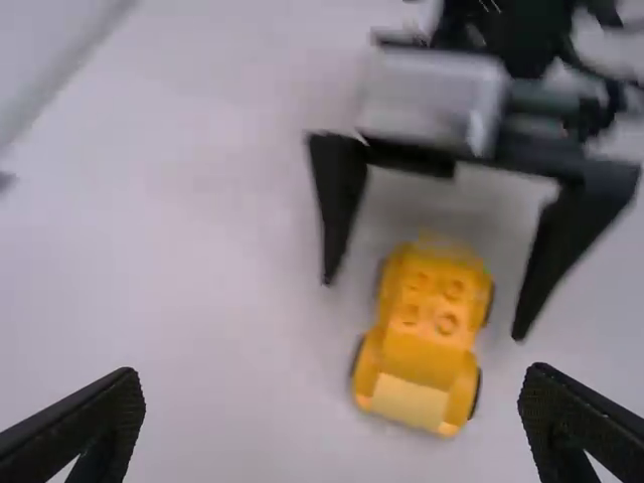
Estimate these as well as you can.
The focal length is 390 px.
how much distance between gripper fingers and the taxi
0.082 m
